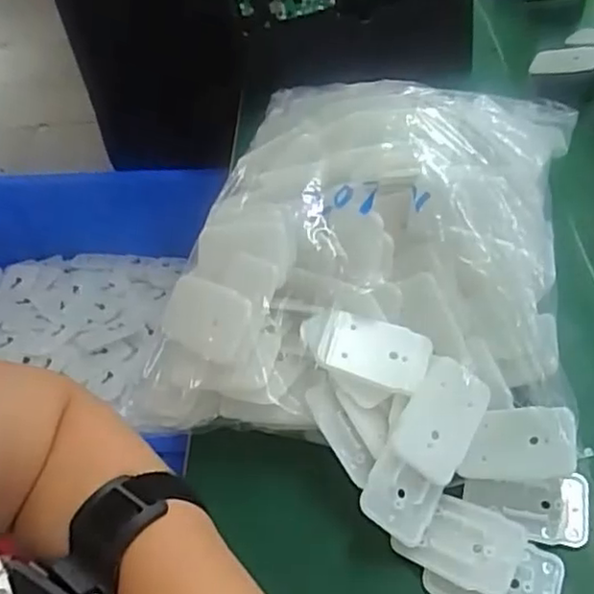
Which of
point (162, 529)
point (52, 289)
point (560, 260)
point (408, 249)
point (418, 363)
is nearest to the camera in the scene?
point (162, 529)

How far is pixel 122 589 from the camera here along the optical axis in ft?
0.94

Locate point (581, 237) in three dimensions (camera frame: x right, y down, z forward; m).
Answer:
(0.232, -0.048, 0.502)

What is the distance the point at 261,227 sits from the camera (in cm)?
42.2

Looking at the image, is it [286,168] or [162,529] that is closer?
[162,529]

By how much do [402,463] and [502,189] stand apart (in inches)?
7.44

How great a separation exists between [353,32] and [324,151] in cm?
25.6

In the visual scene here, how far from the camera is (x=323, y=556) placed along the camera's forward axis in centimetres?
37.1

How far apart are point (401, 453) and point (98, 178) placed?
59.3cm

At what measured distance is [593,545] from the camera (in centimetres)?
34.4

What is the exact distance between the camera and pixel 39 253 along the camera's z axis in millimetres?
900

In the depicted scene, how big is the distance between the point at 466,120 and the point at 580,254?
15.4 centimetres

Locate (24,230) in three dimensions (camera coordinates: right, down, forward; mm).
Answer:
(-351, -88, 882)

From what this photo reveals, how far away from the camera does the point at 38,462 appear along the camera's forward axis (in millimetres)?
337

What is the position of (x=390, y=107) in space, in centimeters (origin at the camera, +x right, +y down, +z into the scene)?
(6.8, -13.5, 45.2)

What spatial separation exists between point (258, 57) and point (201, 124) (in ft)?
0.47

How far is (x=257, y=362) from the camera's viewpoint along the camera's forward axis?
0.40 metres

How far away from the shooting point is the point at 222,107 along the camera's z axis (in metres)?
0.76

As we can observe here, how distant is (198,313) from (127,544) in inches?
6.32

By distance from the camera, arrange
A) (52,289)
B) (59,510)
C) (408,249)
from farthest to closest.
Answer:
(52,289), (408,249), (59,510)

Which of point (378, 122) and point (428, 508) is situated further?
point (378, 122)

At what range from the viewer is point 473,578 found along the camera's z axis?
13.28 inches

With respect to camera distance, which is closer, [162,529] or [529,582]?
[162,529]
